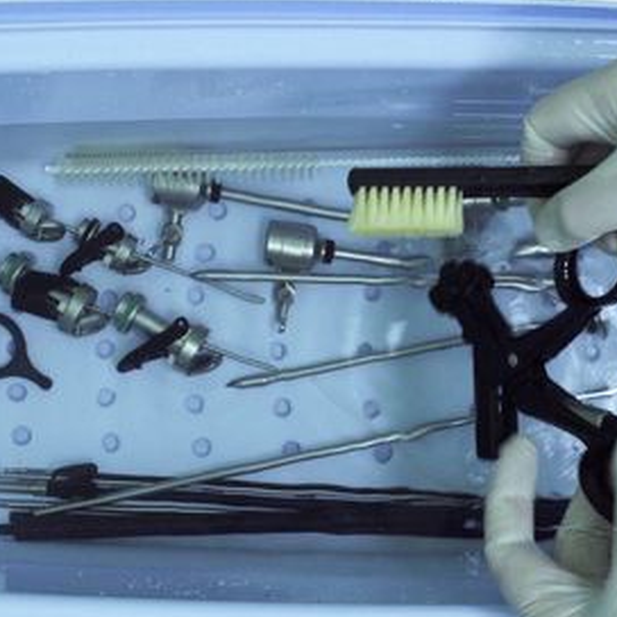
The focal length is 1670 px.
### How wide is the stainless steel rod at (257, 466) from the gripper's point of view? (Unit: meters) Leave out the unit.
0.004

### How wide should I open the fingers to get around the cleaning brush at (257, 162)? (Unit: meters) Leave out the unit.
0.011

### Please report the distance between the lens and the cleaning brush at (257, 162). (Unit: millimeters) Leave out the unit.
821

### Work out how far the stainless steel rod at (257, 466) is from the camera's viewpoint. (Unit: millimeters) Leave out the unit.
825

